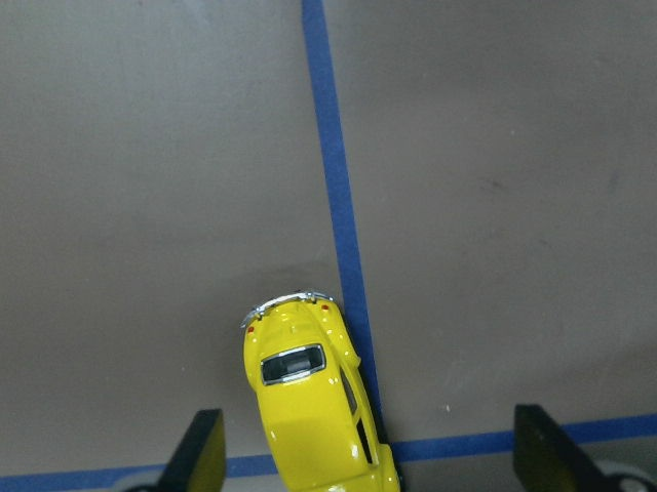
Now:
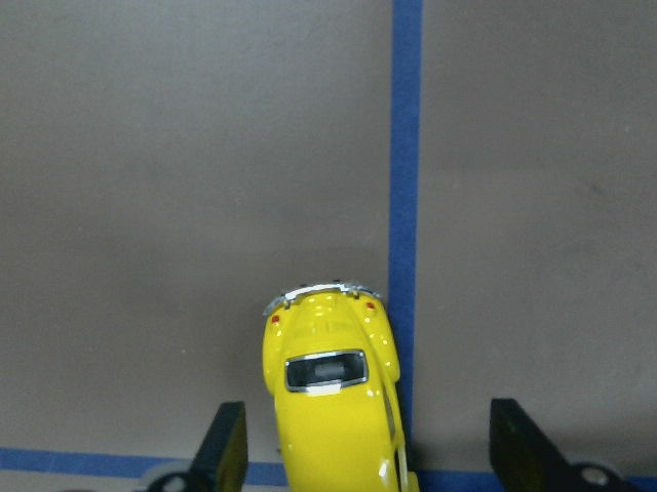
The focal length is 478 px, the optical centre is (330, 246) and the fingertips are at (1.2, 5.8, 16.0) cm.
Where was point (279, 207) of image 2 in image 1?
[243, 237]
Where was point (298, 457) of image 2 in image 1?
[280, 440]
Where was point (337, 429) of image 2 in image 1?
[307, 412]
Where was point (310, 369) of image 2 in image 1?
[281, 365]
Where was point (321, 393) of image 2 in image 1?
[290, 383]
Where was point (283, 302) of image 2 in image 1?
[255, 315]
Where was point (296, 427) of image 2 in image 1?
[274, 417]
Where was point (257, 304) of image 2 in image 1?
[237, 321]
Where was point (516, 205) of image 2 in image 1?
[435, 208]
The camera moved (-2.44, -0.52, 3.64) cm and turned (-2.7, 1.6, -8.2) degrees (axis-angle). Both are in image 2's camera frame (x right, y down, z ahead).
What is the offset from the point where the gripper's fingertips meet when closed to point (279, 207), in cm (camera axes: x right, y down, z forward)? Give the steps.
In image 1: (243, 237)
Lens distortion: small
With the camera's turn undone = (243, 237) rotated by (2.7, -1.6, 8.2) degrees = (233, 201)
Shift in x = 233 - 279 = -46 px
Pixels from centre = 233 - 330 = -97 px
Depth = (focal length · move right - pixels from centre · move ahead) / shift = (478 · (-2.44) - (-97) · 3.64) / (-46) = (-1166.32 - (-353.08)) / (-46) = -813.24 / (-46) = 17.7 cm
Right of the camera = (x - centre x) · depth / focal length = (279 - 330) · 17.7 / 478 = -1.9 cm
Down from the camera = (y - centre y) · depth / focal length = (207 - 246) · 17.7 / 478 = -1.4 cm
From the fingertips = (right, down, depth) - fingertips = (-1.9, -1.4, 17.7) - (1.2, 5.8, 16.0) = (-3.1, -7.2, 1.7) cm
If I closed now, would that point be between the fingertips? no
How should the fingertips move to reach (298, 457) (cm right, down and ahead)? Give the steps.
In image 1: (280, 440)
Lens distortion: small
With the camera's turn undone = (280, 440) rotated by (2.7, -1.6, 8.2) degrees = (242, 405)
Shift in x = 242 - 298 = -56 px
Pixels from centre = 242 - 330 = -88 px
Depth = (focal length · move right - pixels from centre · move ahead) / shift = (478 · (-2.44) - (-88) · 3.64) / (-56) = (-1166.32 - (-320.32)) / (-56) = -846 / (-56) = 15.1 cm
Right of the camera = (x - centre x) · depth / focal length = (298 - 330) · 15.1 / 478 = -1.0 cm
Down from the camera = (y - centre y) · depth / focal length = (457 - 246) · 15.1 / 478 = 6.7 cm
From the fingertips = (right, down, depth) - fingertips = (-1.0, 6.7, 15.1) - (1.2, 5.8, 16.0) = (-2.2, 0.9, -0.9) cm
If I closed now, would that point be between the fingertips? maybe
